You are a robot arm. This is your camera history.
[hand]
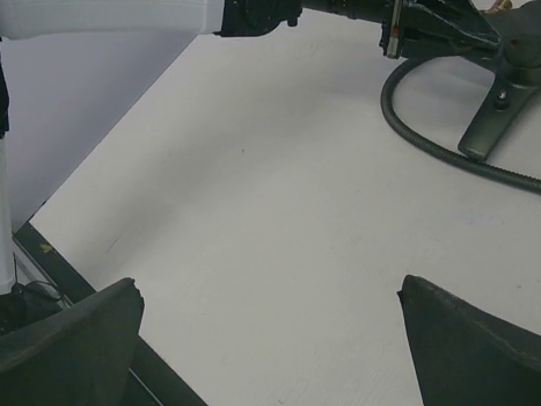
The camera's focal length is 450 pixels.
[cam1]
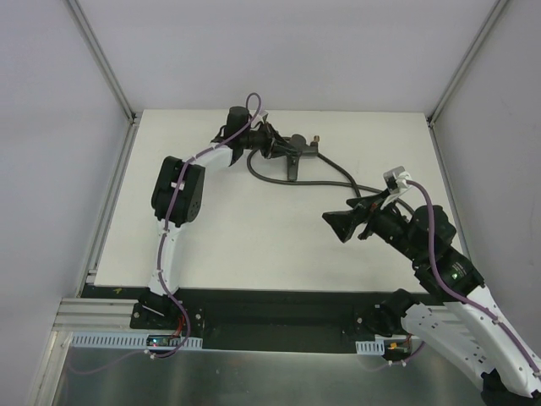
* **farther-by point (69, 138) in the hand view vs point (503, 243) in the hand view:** 43 cm
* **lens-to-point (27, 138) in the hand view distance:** 79 cm
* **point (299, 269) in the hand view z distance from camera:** 49 cm
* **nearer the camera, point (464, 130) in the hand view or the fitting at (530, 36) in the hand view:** the fitting at (530, 36) in the hand view
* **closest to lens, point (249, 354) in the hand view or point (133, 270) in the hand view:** point (249, 354) in the hand view
